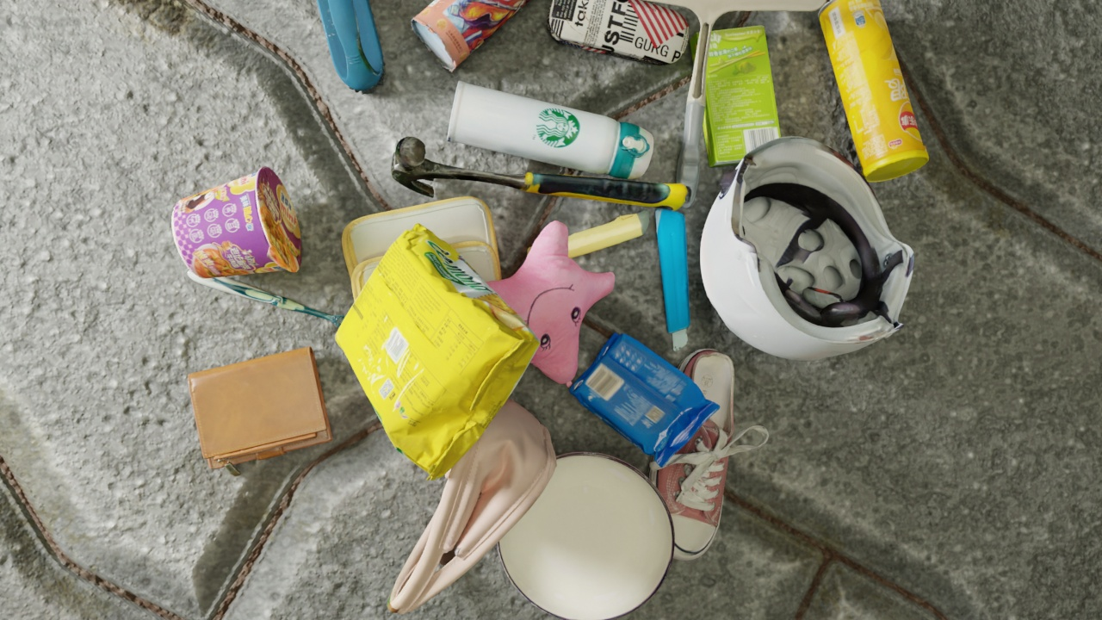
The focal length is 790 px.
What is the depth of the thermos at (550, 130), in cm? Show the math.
Edge pixels: (451, 111), (651, 158)
True size across the view ≈ 22.8 cm
Apparent size = √((651 - 451)² + (158 - 111)²) = 205 px
Depth = focal length · true size / apparent size = 790 · 22.8 / 205 = 87.9 cm
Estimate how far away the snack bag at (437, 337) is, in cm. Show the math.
Edge pixels: (363, 285), (495, 416)
True size across the view ≈ 17.4 cm
Apparent size = √((495 - 363)² + (416 - 285)²) = 186 px
Depth = focal length · true size / apparent size = 790 · 17.4 / 186 = 73.9 cm
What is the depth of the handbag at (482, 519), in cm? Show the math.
Edge pixels: (543, 424), (391, 612)
True size across the view ≈ 24.4 cm
Apparent size = √((543 - 391)² + (612 - 424)²) = 242 px
Depth = focal length · true size / apparent size = 790 · 24.4 / 242 = 79.7 cm
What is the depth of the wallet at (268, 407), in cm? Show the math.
Edge pixels: (195, 423), (323, 394)
True size across the view ≈ 13.9 cm
Apparent size = √((323 - 195)² + (423 - 394)²) = 131 px
Depth = focal length · true size / apparent size = 790 · 13.9 / 131 = 83.8 cm
